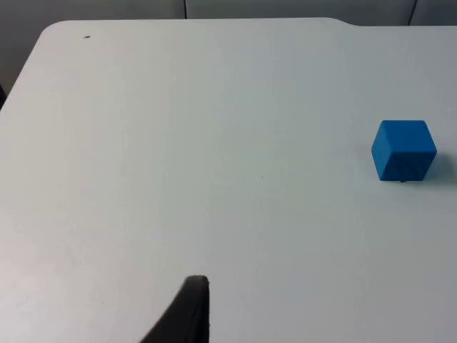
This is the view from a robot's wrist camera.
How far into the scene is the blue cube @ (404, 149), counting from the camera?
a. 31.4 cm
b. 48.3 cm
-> b. 48.3 cm
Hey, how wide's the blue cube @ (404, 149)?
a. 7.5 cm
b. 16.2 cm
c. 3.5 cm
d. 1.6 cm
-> a. 7.5 cm
